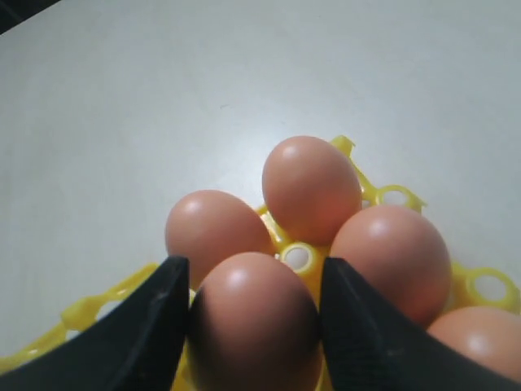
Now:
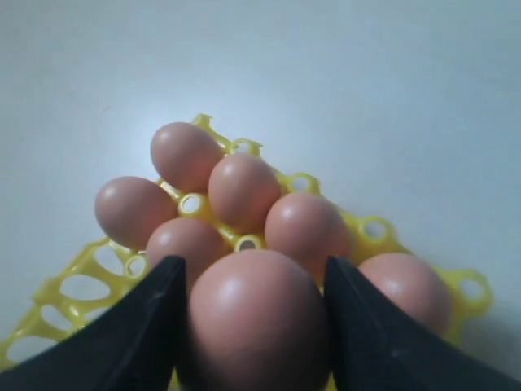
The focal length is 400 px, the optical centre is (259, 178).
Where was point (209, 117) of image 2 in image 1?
[352, 144]
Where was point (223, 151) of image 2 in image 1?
[362, 196]
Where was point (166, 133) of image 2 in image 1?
[293, 149]
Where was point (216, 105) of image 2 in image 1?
[356, 133]
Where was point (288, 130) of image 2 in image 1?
[457, 191]
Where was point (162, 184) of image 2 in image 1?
[263, 215]
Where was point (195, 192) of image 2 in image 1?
[308, 243]
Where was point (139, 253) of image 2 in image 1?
hidden
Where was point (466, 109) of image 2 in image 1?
out of view
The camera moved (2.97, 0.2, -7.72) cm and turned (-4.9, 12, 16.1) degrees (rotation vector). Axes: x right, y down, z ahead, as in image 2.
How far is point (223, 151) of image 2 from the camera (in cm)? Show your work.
Same point in image 1: (362, 196)
Lens distortion: small
With the camera's turn undone = (362, 196) rotated by (4.9, -12, -16.1) degrees = (273, 145)
Shift in x = 273 - 223 = 50 px
Pixels from centre = 273 - 259 = 14 px
Depth = (focal length × move right - pixels from centre × move ahead) / shift = (400 × 2.97 - 14 × (-7.72)) / 50 = (1188 - (-108.08)) / 50 = 1296.08 / 50 = 25.9 cm
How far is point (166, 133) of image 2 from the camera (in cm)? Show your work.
Same point in image 1: (293, 149)
Lens distortion: small
With the camera's turn undone = (293, 149) rotated by (4.9, -12, -16.1) degrees = (195, 118)
Shift in x = 195 - 166 = 29 px
Pixels from centre = 195 - 259 = -64 px
Depth = (focal length × move right - pixels from centre × move ahead) / shift = (400 × 2.97 - (-64) × (-7.72)) / 29 = (1188 - 494.08) / 29 = 693.92 / 29 = 23.9 cm
